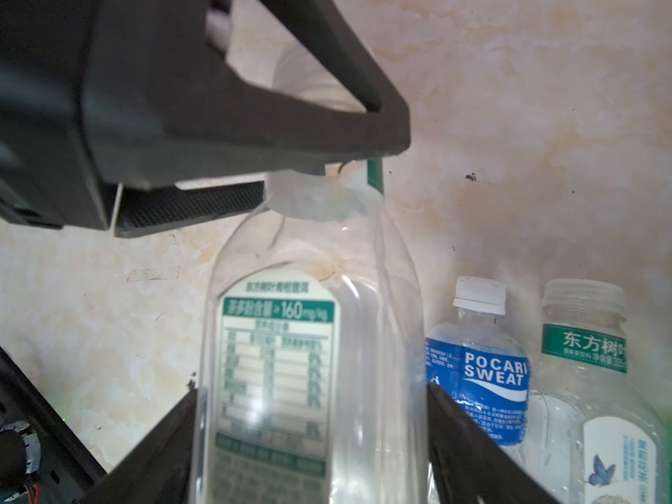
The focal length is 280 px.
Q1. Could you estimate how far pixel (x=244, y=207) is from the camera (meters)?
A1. 0.102 meters

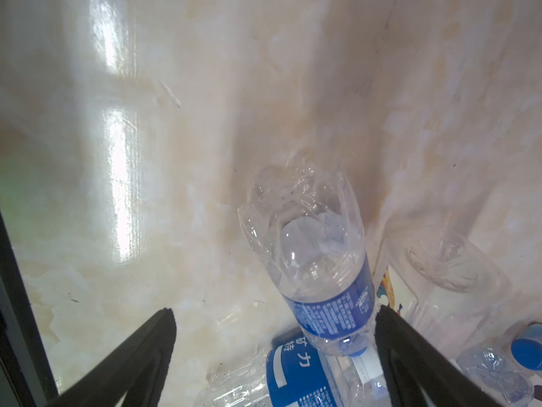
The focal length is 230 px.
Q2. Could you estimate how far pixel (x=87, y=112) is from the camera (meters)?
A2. 0.109 meters

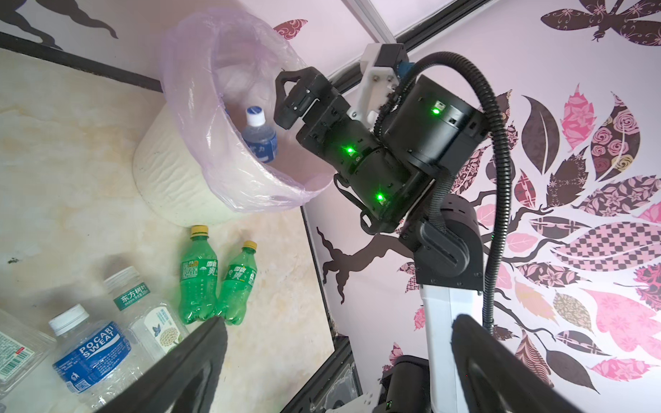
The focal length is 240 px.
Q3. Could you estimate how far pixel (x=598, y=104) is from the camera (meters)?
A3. 0.451 meters

